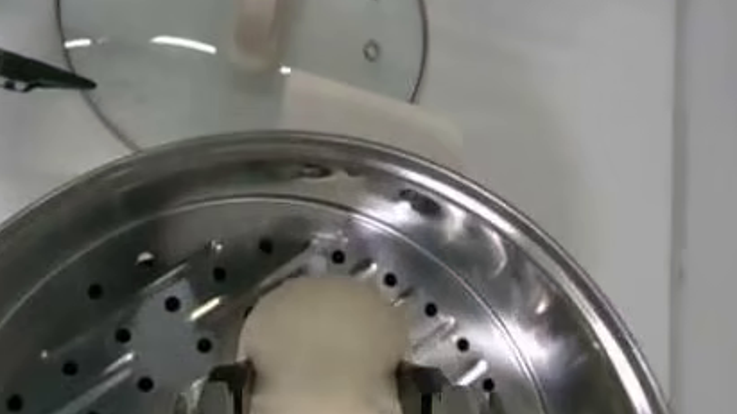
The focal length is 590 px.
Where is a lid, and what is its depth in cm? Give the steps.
Pixel: (169, 51)
Edges: (61, 25), (424, 25)
Span in pixels = 424 - 61 = 363 px
Physical span: about 27.3 cm
Depth = focal length * physical span / span in pixels = 590 * 27.3 / 363 = 44.4 cm
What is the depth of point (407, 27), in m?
0.464
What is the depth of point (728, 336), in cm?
43.1
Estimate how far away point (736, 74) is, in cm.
46.6
